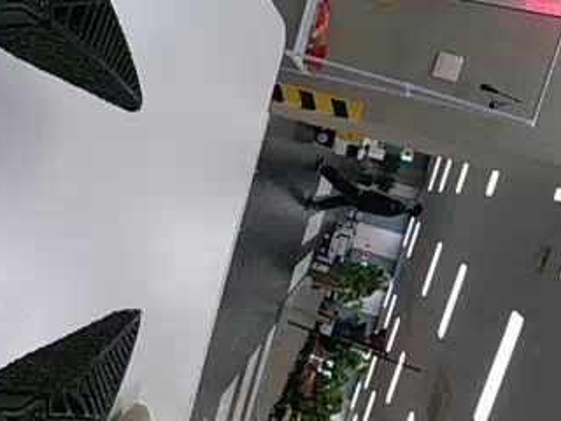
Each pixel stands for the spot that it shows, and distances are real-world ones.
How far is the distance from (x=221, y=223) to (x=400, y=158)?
13542 millimetres

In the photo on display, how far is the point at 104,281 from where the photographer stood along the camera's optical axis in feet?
1.10

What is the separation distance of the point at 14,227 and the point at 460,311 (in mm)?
6128

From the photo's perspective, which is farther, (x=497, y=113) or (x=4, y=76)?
(x=497, y=113)

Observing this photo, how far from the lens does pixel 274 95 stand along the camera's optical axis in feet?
7.04

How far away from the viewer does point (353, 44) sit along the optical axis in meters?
2.00

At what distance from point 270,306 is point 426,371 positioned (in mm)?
2826

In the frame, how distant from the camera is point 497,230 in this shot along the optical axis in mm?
4974

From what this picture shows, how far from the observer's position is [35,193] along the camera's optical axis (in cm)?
24.5

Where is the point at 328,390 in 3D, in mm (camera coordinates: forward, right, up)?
(9997, 1282, -4762)

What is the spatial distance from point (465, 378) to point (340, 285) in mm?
4341

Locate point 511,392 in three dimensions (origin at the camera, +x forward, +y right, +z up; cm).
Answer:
(335.3, 209.9, -165.4)

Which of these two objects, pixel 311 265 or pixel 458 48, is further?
pixel 311 265

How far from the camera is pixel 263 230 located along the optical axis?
4.34 m

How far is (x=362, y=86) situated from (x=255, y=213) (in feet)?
6.86

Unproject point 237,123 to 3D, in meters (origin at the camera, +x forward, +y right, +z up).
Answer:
(0.501, -0.056, 0.114)

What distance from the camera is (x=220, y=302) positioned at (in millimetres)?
3618

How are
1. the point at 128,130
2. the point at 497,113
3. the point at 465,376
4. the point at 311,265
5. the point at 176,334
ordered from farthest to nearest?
the point at 311,265, the point at 465,376, the point at 497,113, the point at 176,334, the point at 128,130

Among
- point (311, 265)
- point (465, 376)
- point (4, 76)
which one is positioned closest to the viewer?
point (4, 76)

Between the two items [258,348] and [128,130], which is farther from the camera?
[258,348]

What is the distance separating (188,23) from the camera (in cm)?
33.9

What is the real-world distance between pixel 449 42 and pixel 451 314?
498.7 cm

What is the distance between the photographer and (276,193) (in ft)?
14.31
